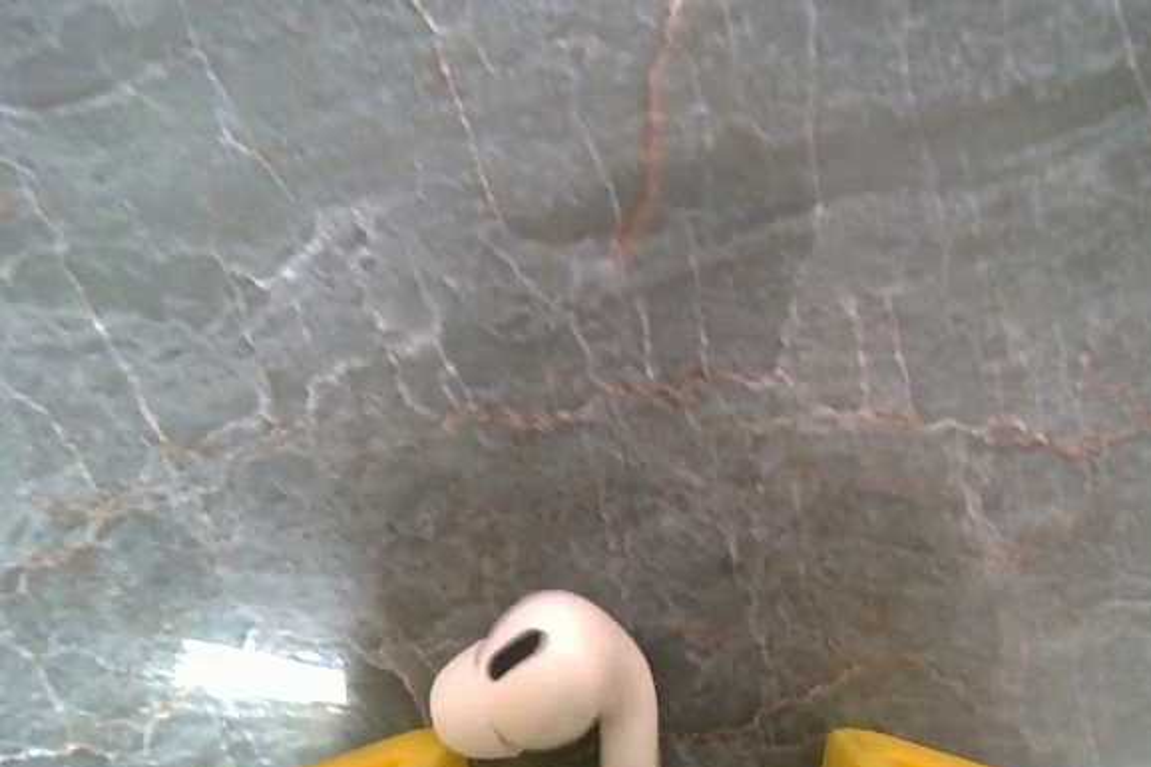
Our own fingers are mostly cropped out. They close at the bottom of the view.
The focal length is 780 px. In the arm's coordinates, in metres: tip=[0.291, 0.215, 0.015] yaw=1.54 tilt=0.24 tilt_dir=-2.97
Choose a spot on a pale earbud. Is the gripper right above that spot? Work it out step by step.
Pale earbud: pixel (542, 684)
Where the gripper would land: (648, 764)
Gap right in the image ≈ -0.010 m
Gap up in the image ≈ 0.016 m
Image right, in the arm's axes = (cos(yaw), sin(yaw)) = (cos(1.54), sin(1.54)) = (0.031, 1.000)
Image up, in the arm's axes = (-sin(yaw), cos(yaw)) = (-1.000, 0.031)
Move = gap right · image right + gap up · image up = -0.010 · (0.031, 1.000) + 0.016 · (-1.000, 0.031) = (-0.016, -0.010) m
Target = tip + move = (0.291, 0.215) + (-0.016, -0.010) = (0.275, 0.205) m
Length of the move = √((-0.016)² + (-0.010)²) = 0.019 m
Lined up (within 0.02 m)? 0.019 < 0.02, so yes
